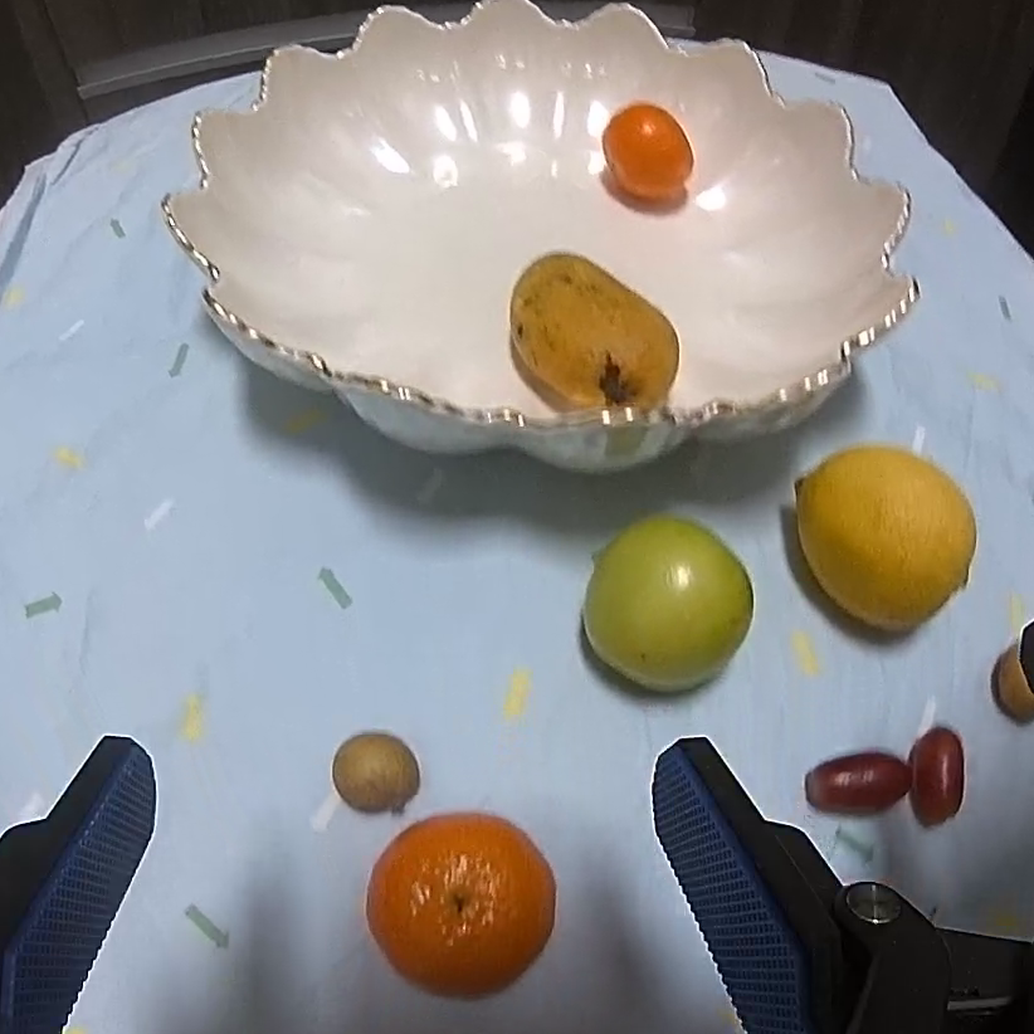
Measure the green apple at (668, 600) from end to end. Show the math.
Real size: about 4.7 cm
Edge pixels: (614, 674), (716, 535)
Size in the image = sqrt((716 - 614)^2 + (674 - 535)^2) = 172 px
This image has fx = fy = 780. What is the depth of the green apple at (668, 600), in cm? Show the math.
Distance = focal length * real size / size in the image = 780 * 4.7 / 172 = 21.3 cm
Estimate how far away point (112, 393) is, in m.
0.29
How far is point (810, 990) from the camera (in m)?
0.06
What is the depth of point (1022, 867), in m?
0.18
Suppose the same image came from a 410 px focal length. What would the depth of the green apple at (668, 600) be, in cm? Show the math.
Distance = focal length * real size / size in the image = 410 * 4.7 / 172 = 11.2 cm
